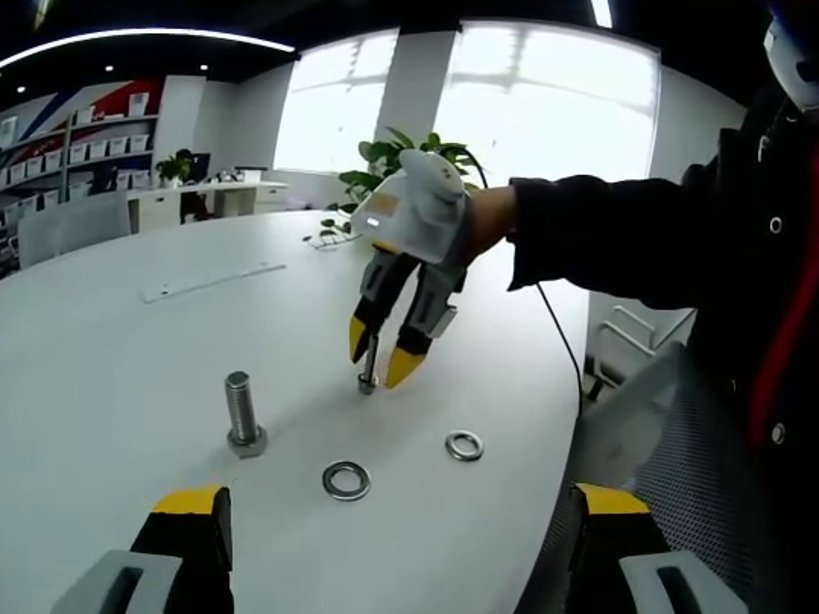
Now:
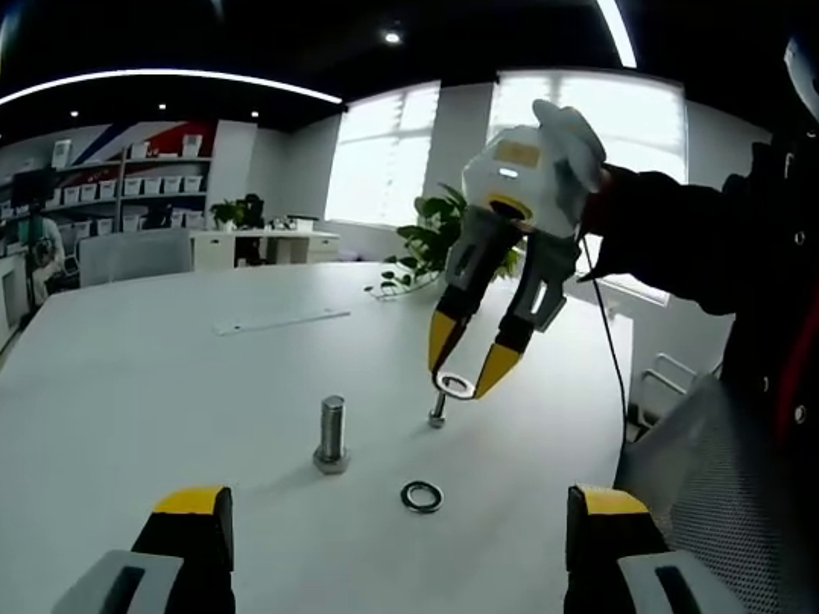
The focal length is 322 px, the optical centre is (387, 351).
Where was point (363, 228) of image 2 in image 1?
[312, 176]
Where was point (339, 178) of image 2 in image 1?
[289, 127]
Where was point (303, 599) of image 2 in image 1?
hidden
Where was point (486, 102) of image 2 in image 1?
[446, 50]
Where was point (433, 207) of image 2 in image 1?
[379, 151]
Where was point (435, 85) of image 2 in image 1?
[393, 33]
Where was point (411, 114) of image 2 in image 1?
[365, 61]
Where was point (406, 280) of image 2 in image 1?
[346, 227]
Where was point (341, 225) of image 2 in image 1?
[289, 174]
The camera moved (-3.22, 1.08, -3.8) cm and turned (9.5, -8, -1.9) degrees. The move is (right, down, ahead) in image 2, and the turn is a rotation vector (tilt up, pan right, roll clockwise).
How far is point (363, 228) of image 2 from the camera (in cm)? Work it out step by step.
Match in image 1: (312, 176)
Lens distortion: too large to triangulate
Depth by eye ≈ 360.6 cm
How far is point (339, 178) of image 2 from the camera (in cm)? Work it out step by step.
Match in image 1: (289, 127)
Lens distortion: too large to triangulate
Depth by eye ≈ 385.4 cm
